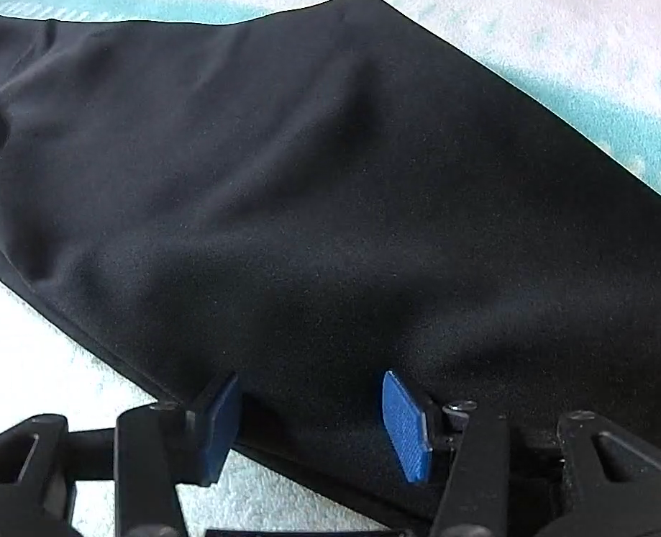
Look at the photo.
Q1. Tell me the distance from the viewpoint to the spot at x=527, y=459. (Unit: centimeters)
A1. 8.1 cm

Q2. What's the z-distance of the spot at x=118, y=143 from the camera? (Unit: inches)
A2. 8.0 in

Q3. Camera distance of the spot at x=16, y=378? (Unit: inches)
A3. 6.8 in

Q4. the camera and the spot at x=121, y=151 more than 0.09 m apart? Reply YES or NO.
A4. YES

